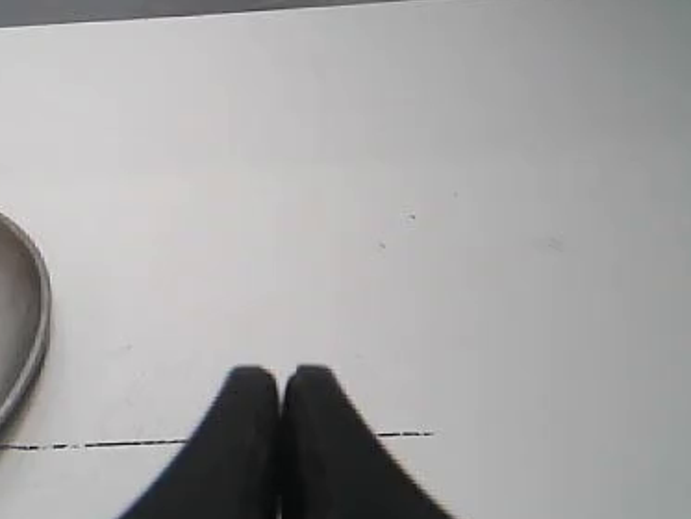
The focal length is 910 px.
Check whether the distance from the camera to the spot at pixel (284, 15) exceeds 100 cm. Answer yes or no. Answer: no
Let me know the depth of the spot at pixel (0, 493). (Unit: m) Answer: Estimated at 0.327 m.
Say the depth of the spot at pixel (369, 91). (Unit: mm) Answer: 567 mm, roughly.
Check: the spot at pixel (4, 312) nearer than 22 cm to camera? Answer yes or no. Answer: no
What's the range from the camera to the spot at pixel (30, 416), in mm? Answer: The camera is 358 mm from the spot at pixel (30, 416).
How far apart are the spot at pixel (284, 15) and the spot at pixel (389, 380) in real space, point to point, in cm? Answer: Looks like 37.6 cm.
